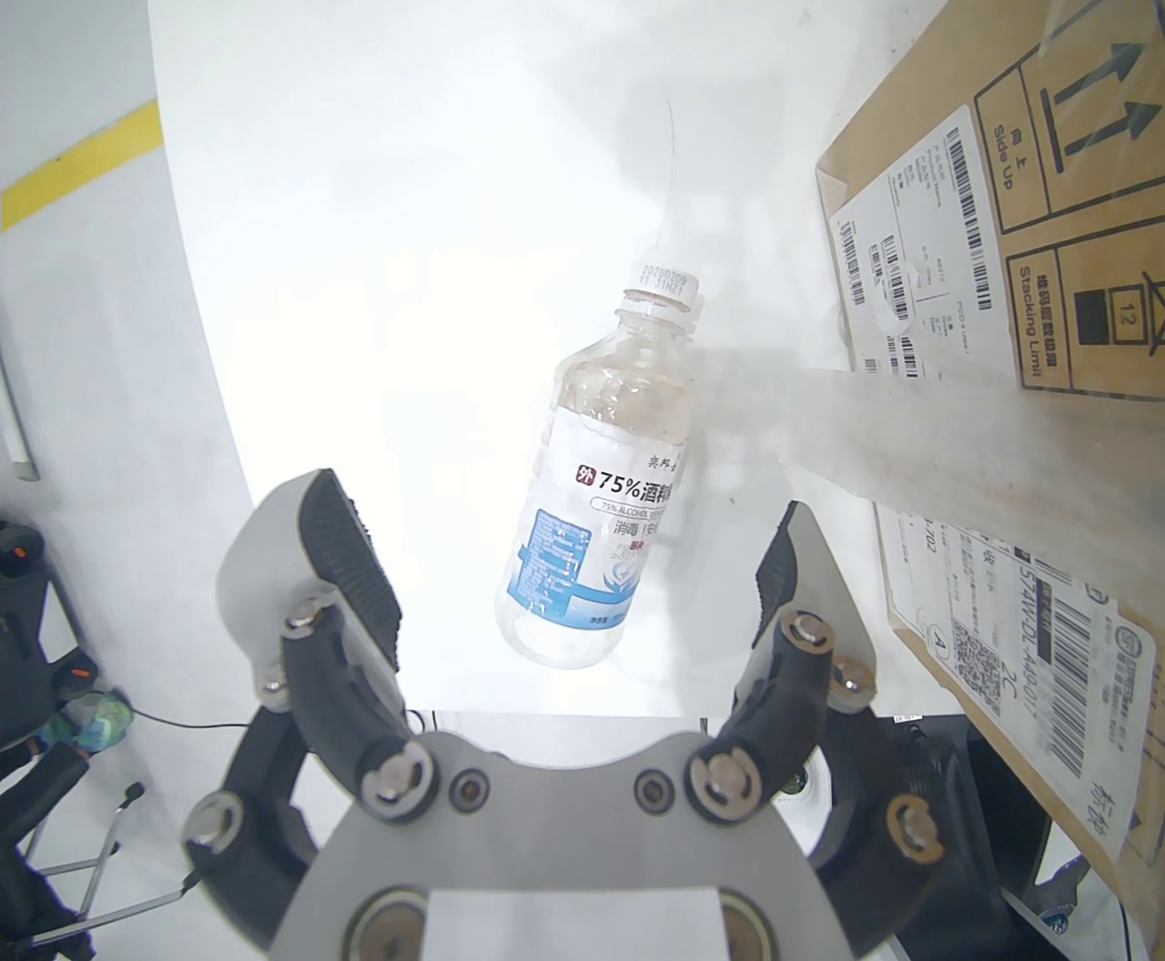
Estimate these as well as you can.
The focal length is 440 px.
the bottle long side: 17 centimetres.
more distant of the box / the white shipping label seen at (916, 248): The white shipping label.
direct distance the box seen at (993, 195)–the bottle seen at (608, 465): 13 centimetres.
